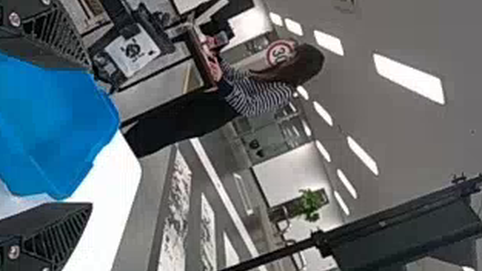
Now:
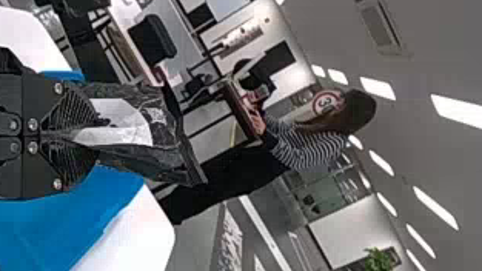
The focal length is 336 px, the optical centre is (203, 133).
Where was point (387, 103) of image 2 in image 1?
[335, 57]
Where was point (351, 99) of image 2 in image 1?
[303, 52]
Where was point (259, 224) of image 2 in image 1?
[207, 164]
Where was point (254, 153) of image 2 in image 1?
[207, 98]
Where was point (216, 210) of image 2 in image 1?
[168, 151]
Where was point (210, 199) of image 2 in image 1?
[163, 141]
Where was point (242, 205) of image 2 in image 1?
[193, 147]
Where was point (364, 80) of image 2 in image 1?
[317, 34]
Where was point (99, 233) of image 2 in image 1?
[90, 165]
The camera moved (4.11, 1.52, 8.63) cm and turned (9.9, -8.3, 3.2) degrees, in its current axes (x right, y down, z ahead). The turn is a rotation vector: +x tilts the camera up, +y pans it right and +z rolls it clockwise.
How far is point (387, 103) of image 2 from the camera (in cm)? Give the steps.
Same point in image 1: (335, 57)
Lens distortion: small
Without the rotation = (335, 57) rotated by (-9.9, 8.3, -3.2) degrees = (387, 104)
Disparity in y = 104 - 103 = 1 px, too small to triangulate
Estimated depth ≈ 479.3 cm
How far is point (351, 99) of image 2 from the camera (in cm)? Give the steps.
Same point in image 1: (303, 52)
Lens distortion: small
Without the rotation = (303, 52) rotated by (-9.9, 8.3, -3.2) degrees = (352, 102)
Disparity in y = 102 - 99 = 3 px, too small to triangulate
Estimated depth ≈ 192.5 cm
